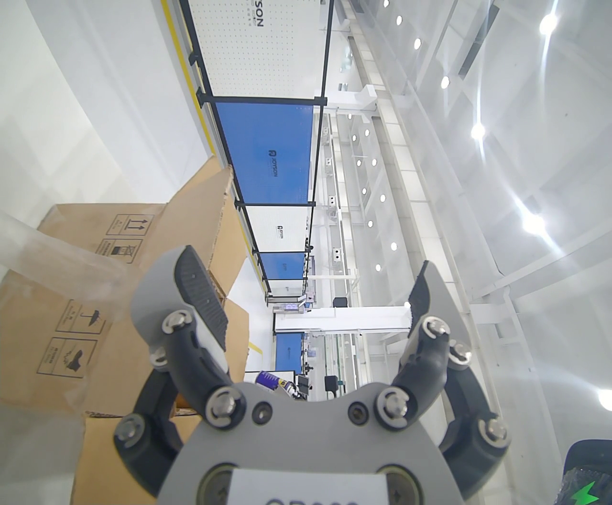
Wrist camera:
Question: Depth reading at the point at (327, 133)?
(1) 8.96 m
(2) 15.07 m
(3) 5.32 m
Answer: 1

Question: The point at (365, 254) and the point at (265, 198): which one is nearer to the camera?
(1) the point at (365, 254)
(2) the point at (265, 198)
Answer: 2

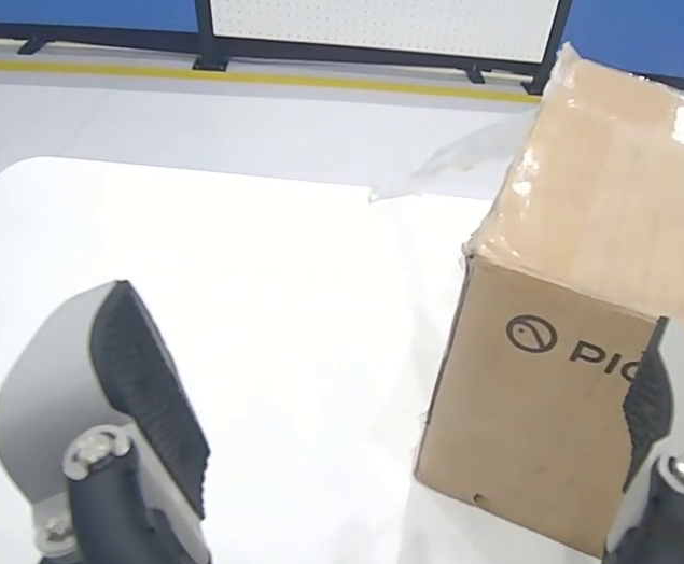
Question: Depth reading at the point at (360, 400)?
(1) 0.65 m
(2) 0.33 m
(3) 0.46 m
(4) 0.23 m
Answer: 2

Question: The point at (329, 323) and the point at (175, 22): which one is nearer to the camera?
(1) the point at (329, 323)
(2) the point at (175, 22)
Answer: 1

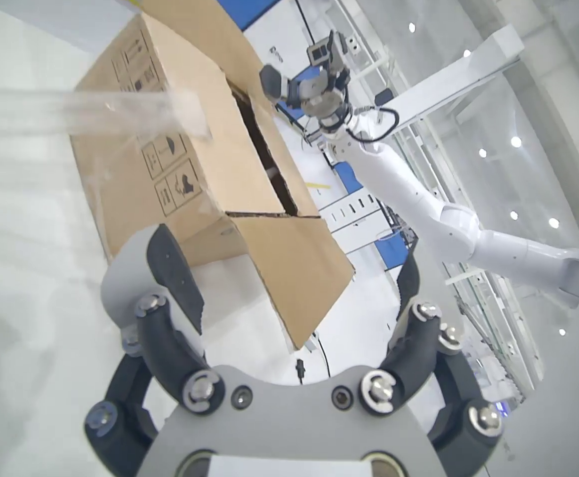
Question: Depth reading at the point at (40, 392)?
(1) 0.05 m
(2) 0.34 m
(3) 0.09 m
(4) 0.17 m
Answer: 4

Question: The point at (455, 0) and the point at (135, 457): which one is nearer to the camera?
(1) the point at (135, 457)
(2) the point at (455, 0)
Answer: 1

